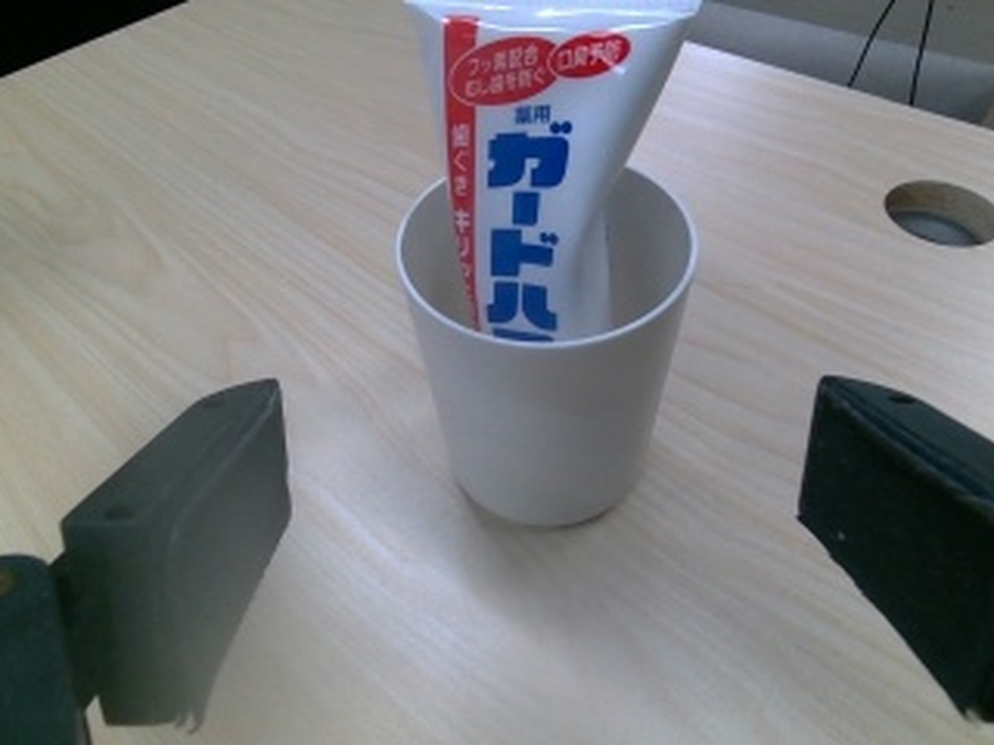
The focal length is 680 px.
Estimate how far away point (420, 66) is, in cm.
43.9
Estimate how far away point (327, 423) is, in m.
0.259
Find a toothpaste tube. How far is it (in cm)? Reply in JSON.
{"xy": [548, 69], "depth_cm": 13.5}
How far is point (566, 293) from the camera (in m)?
0.155
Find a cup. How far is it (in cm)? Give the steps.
Location: (545, 405)
Edges: (425, 356), (673, 343)
Size in the image = √((673 - 425)² + (356 - 343)²) = 248 px
True size ≈ 6.2 cm
Depth = focal length × true size / size in the image = 680 × 6.2 / 248 = 17.0 cm
